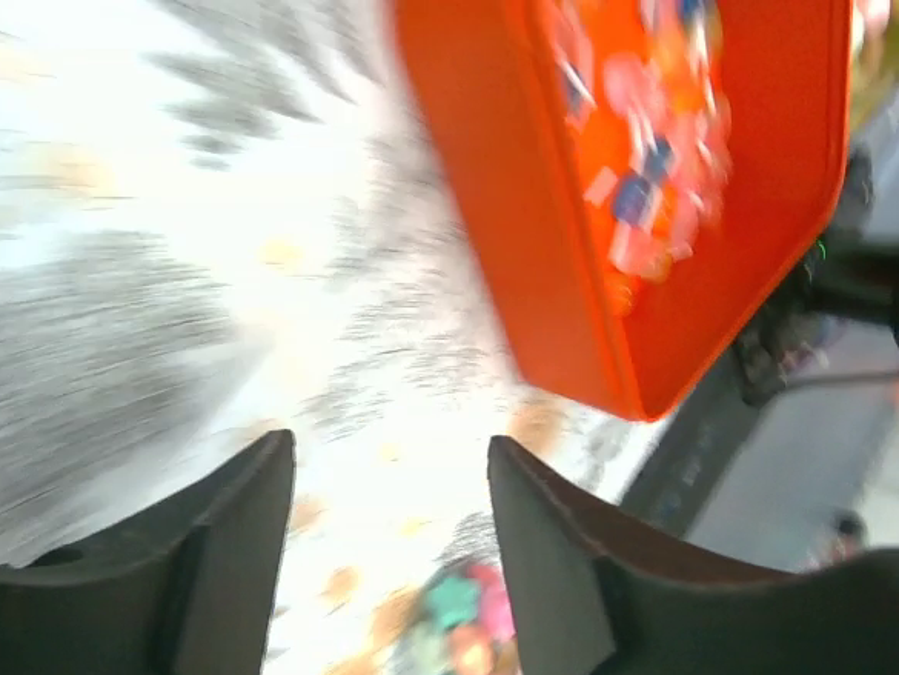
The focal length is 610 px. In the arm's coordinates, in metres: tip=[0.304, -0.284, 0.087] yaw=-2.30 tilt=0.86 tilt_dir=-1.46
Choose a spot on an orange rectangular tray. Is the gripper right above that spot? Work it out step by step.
Orange rectangular tray: pixel (477, 57)
Where the gripper would land: (272, 386)
Error right in the image ≈ 0.049 m
Error up in the image ≈ 0.098 m
Image right, in the arm's axes = (cos(yaw), sin(yaw)) = (cos(-2.30), sin(-2.30)) = (-0.666, -0.746)
Image up, in the arm's axes = (-sin(yaw), cos(yaw)) = (0.746, -0.666)
Move = error right × image right + error up × image up = 0.049 × (-0.666, -0.746) + 0.098 × (0.746, -0.666) = (0.040, -0.102) m
Goal = tip + move = (0.304, -0.284) + (0.040, -0.102) = (0.344, -0.386) m
Length of the move = √(0.040² + (-0.102)²) = 0.110 m
Lined up (within 0.02 m)? 0.110 ≥ 0.02, so no
